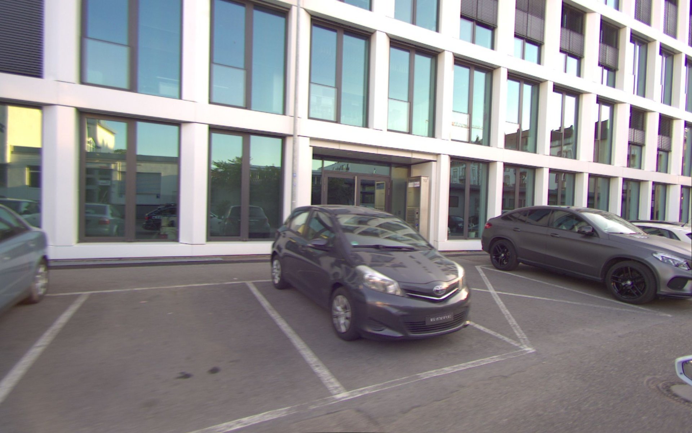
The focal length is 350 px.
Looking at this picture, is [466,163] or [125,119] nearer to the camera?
[125,119]

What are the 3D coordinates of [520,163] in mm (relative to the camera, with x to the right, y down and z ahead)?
(7036, -2167, 14474)

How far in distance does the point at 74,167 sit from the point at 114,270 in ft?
9.24

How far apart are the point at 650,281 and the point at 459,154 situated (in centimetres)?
730

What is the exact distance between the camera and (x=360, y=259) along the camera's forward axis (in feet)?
13.3

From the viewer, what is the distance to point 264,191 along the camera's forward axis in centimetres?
2669

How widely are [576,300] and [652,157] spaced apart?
1832cm

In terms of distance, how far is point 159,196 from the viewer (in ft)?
28.9

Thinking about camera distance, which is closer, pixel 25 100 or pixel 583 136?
pixel 25 100

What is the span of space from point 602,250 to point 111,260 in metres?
10.4

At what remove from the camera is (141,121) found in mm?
8595

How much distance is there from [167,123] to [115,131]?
3.75 ft

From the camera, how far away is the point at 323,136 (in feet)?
34.0

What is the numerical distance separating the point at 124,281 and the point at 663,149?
84.1 ft

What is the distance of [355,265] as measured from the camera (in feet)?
13.1

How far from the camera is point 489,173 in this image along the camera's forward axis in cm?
1361

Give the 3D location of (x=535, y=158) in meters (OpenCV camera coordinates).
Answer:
(7.57, -2.37, 14.40)

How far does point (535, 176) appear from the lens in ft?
48.6

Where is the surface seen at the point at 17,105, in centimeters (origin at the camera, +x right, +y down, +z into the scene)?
(-704, -232, 756)

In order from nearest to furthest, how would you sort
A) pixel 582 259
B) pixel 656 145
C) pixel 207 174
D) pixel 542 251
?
1. pixel 582 259
2. pixel 542 251
3. pixel 207 174
4. pixel 656 145

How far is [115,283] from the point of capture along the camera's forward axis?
6099mm

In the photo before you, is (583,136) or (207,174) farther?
(583,136)

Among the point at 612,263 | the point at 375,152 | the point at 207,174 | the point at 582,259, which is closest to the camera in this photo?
the point at 612,263
